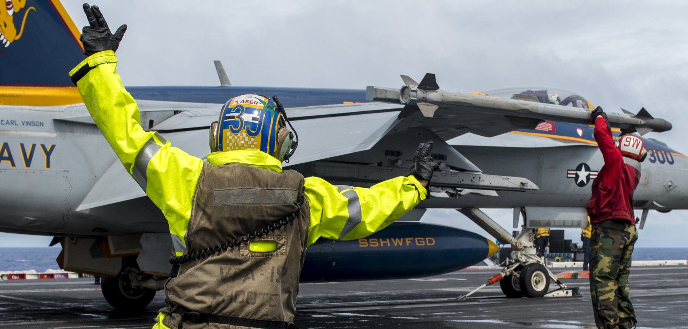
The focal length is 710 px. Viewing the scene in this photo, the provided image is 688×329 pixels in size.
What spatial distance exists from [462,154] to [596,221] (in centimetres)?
380

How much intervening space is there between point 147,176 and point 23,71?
23.8ft

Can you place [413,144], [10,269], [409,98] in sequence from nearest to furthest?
1. [409,98]
2. [413,144]
3. [10,269]

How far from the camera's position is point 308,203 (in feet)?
8.44

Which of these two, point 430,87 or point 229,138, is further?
point 430,87

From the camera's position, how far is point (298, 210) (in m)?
2.47

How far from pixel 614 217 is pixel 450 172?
8.54ft

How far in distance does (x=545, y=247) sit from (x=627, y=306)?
20436 mm

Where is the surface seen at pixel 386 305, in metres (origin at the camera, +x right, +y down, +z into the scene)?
(0.71, 2.33, 11.70)

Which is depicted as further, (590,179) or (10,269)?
(10,269)

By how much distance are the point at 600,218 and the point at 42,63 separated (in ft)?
22.4

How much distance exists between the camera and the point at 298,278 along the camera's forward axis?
2.58m

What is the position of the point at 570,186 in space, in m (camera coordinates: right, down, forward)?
(3.82, 0.36, 11.89)

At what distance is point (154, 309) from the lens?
457 inches

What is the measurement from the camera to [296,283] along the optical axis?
252 cm

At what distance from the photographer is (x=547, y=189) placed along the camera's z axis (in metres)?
11.8

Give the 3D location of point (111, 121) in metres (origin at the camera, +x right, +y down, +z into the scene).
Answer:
(-0.81, -0.15, 2.48)

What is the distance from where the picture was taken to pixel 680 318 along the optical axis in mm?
9163

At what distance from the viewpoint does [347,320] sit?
9286 mm

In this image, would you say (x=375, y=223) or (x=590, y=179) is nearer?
(x=375, y=223)

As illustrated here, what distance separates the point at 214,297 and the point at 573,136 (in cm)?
1038

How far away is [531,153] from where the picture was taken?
37.6 feet

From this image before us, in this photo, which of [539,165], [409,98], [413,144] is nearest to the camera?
[409,98]
